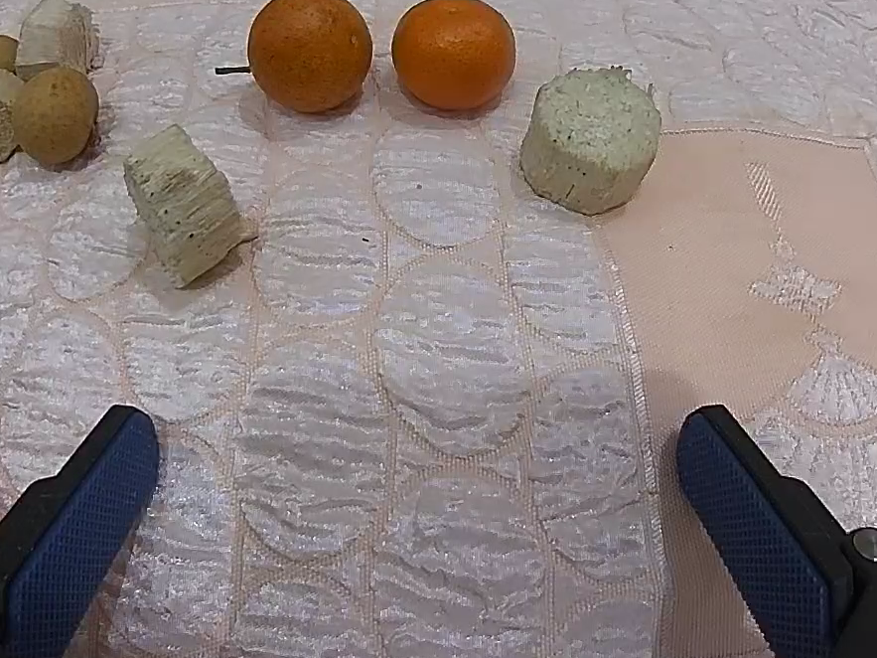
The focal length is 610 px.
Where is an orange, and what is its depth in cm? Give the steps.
Pixel: (452, 52)
Opposite edges: (391, 53), (514, 53)
Apparent size = 514 - 391 = 123 px
Physical size ≈ 3.2 cm
Distance from the camera = focal length · physical size / apparent size = 610 · 3.2 / 123 = 15.9 cm
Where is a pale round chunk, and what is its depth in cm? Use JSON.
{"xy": [590, 146], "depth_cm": 13.2}
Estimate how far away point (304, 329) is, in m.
0.125
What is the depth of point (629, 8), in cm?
19.6
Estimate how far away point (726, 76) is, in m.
0.174
